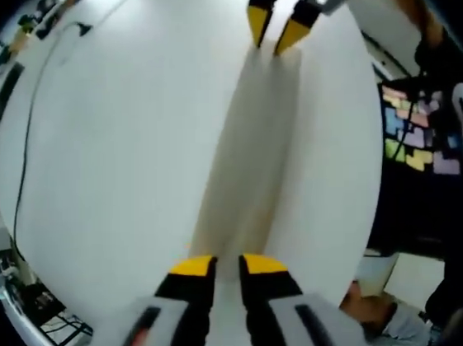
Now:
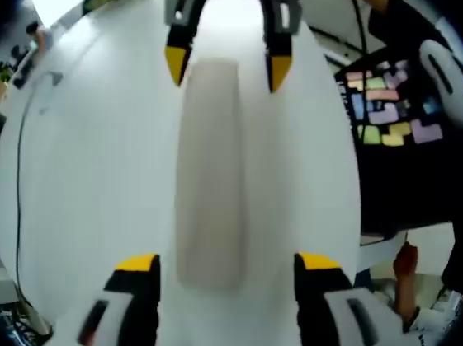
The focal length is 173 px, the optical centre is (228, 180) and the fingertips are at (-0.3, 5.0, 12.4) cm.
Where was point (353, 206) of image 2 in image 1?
[366, 219]
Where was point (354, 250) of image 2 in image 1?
[357, 261]
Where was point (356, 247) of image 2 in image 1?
[359, 259]
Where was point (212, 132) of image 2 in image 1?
[266, 115]
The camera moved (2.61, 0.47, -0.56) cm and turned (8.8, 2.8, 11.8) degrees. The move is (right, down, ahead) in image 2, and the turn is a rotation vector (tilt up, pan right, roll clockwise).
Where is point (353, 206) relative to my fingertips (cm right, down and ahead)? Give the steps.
Match in image 1: (366, 219)
Lens distortion: too large to triangulate
Depth ≈ 15.6 cm
Right of the camera ≈ 14.2 cm
Down from the camera ≈ 3.0 cm
Offset = (right, down, depth) - fingertips = (14.2, 3.0, 15.6) - (-0.3, 5.0, 12.4) = (14.5, -2.0, 3.2) cm
Would the fingertips close on that exact spot? no
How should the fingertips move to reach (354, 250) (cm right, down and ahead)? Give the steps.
Match in image 1: (357, 261)
Lens distortion: too large to triangulate
Depth ≈ 14.4 cm
Right of the camera ≈ 14.2 cm
Down from the camera ≈ 7.9 cm
Offset = (right, down, depth) - fingertips = (14.2, 7.9, 14.4) - (-0.3, 5.0, 12.4) = (14.5, 2.9, 2.0) cm
Would the fingertips close on that exact spot? no
